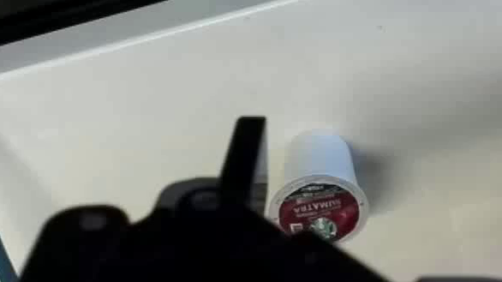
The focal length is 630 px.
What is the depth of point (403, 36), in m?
0.31
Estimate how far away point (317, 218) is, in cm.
30.3
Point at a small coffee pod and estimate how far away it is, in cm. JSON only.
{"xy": [319, 184], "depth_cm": 29.5}
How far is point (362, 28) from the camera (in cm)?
30.4
